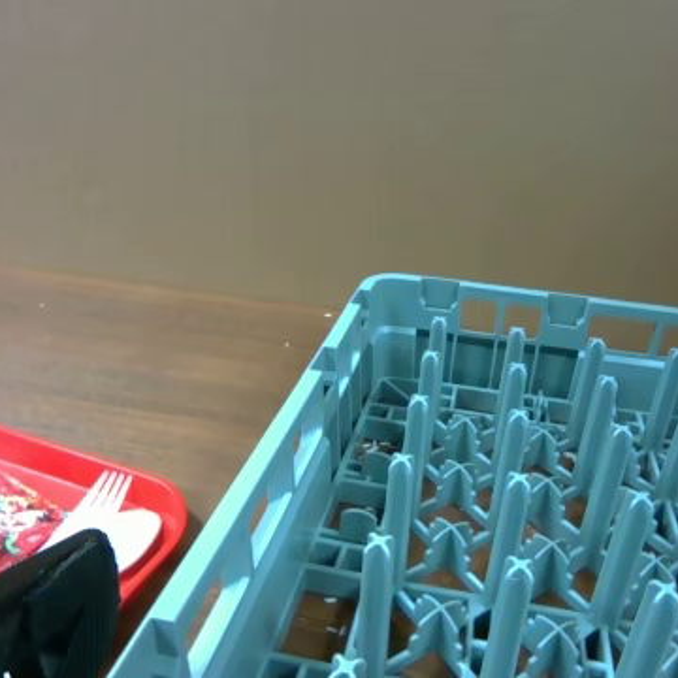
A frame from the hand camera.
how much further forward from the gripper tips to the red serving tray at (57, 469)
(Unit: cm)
23.5 cm.

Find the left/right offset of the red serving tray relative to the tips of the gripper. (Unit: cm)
Left by 21.9 cm.

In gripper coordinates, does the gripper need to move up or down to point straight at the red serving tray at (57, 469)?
Down.

